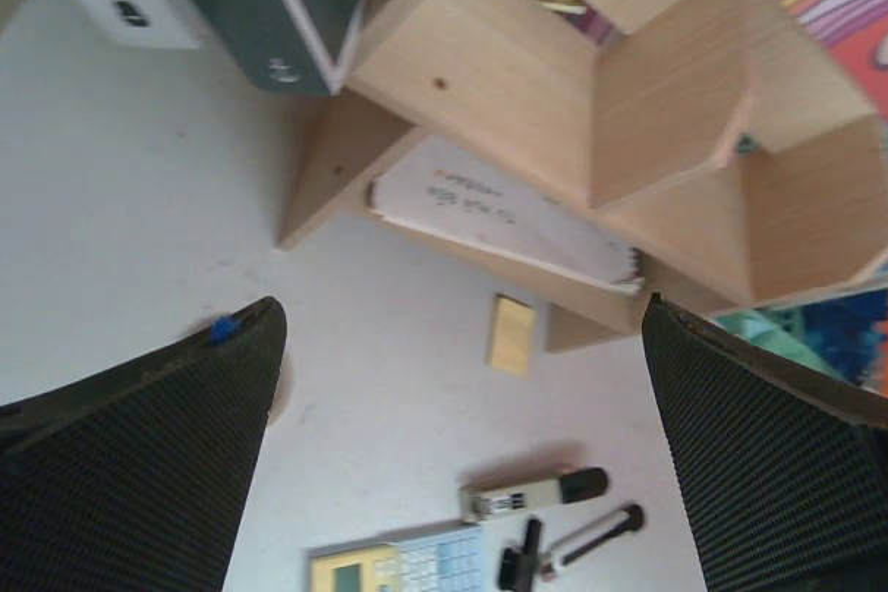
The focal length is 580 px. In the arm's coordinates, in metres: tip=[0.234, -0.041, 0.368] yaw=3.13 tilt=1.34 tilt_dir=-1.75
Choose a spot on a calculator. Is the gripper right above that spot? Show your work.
Calculator: at (444, 561)
Where the gripper would land: (170, 422)
Gap right in the image: about 0.232 m
Gap up in the image: about -0.101 m
Image right, in the arm's axes = (cos(yaw), sin(yaw)) = (cos(3.13), sin(3.13)) = (-1.000, 0.012)
Image up, in the arm's axes = (-sin(yaw), cos(yaw)) = (-0.012, -1.000)
Move = gap right * image right + gap up * image up = 0.232 * (-1.000, 0.012) + (-0.101) * (-0.012, -1.000) = (-0.231, 0.104) m
Goal = tip + move = (0.234, -0.041) + (-0.231, 0.104) = (0.003, 0.063) m
Distance to move = sqrt((-0.231)^2 + 0.104^2) = 0.253 m
Lined up (within 0.02 m)? 0.253 >= 0.02, so no
